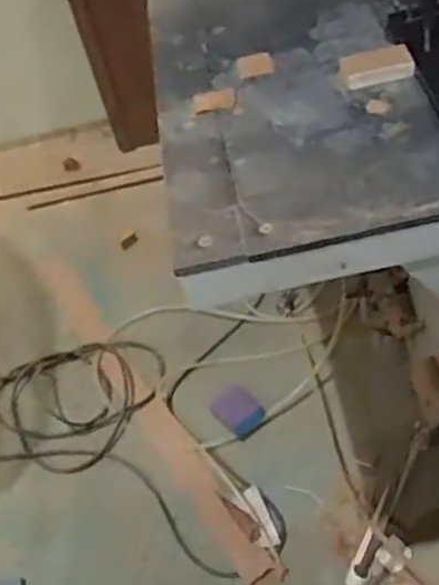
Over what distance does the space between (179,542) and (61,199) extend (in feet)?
3.318

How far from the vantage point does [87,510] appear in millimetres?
1345

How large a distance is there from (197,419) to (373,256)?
33.09 inches

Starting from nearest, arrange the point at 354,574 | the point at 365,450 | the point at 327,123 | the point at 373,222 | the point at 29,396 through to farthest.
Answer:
the point at 373,222 < the point at 327,123 < the point at 354,574 < the point at 365,450 < the point at 29,396

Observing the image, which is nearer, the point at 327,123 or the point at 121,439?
the point at 327,123

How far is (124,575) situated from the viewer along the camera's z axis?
126.9 centimetres

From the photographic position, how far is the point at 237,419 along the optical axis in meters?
1.396

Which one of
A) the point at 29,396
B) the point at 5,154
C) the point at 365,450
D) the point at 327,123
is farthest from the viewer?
the point at 5,154

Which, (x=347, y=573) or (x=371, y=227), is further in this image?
(x=347, y=573)

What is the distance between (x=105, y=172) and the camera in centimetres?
205.6

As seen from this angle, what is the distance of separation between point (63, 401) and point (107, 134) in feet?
2.910

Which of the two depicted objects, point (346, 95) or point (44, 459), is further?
point (44, 459)

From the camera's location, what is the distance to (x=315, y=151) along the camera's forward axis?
69.3 centimetres

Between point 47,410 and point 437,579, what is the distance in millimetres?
763

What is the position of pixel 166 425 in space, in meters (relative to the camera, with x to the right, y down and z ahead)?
(-0.098, 0.251, 1.410)

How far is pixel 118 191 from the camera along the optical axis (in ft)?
6.280

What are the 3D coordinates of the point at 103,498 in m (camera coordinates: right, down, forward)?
(-0.207, 0.369, 1.349)

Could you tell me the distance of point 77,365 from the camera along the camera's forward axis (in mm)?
1566

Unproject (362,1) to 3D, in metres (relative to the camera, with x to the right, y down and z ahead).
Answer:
(0.167, -0.340, 0.865)

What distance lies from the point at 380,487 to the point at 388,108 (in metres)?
0.771

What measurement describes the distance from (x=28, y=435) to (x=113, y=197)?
697 millimetres

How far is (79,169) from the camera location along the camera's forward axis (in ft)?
6.800

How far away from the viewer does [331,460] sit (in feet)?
4.322
